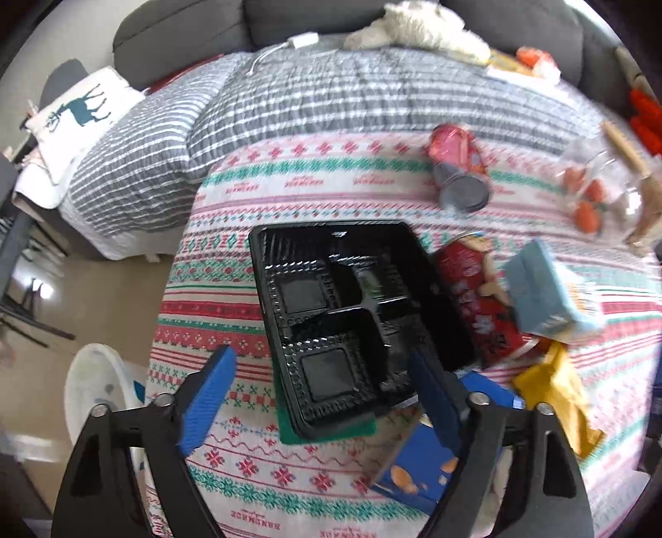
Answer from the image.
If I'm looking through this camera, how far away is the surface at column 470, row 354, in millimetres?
Roughly 125 millimetres.
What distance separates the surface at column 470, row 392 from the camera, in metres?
The camera is 0.071 metres from the surface at column 470, row 392.
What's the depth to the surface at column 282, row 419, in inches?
Looks like 5.3 inches.
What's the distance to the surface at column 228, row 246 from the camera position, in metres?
The surface at column 228, row 246 sits about 0.226 metres away.
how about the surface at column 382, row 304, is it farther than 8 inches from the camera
no
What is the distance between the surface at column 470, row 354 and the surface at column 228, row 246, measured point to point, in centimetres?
Approximately 21.5 centimetres.
